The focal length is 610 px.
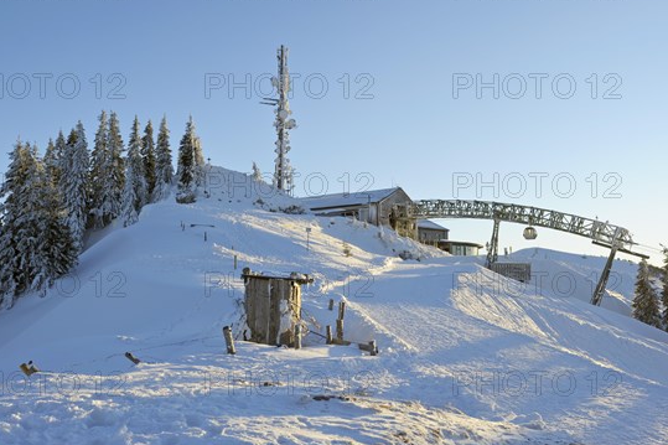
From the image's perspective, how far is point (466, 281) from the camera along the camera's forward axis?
1337 inches

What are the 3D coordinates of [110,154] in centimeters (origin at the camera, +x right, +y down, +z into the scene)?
(-2536, -774, 6856)

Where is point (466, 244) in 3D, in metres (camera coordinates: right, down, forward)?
(17.18, 2.89, 78.88)

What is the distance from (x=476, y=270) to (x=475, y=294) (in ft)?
18.3

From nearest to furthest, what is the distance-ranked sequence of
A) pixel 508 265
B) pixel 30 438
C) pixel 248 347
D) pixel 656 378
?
pixel 30 438
pixel 248 347
pixel 656 378
pixel 508 265

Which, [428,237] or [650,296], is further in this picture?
[428,237]

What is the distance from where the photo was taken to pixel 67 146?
2650 inches

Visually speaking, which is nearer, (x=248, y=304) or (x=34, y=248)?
(x=248, y=304)

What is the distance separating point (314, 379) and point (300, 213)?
44151 millimetres

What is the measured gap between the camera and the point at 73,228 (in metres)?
58.8

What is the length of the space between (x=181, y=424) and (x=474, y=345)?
50.9 feet

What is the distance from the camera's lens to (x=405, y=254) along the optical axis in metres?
52.1

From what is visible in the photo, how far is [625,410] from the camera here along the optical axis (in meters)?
15.4

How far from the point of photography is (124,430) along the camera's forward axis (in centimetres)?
814

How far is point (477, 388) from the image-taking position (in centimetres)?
1598

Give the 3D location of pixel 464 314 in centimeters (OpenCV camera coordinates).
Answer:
(592, 418, 2773)

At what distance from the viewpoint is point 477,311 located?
1145 inches

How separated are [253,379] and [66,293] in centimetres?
2745

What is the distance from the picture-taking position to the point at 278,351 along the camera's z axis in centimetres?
1782

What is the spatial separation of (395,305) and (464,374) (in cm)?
1019

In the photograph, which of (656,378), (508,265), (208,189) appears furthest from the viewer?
(208,189)

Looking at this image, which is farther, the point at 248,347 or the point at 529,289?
the point at 529,289

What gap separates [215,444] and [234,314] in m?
16.1
